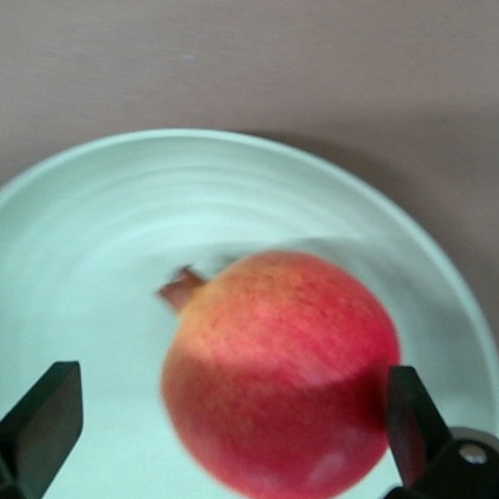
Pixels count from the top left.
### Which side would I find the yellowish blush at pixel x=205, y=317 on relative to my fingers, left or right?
left

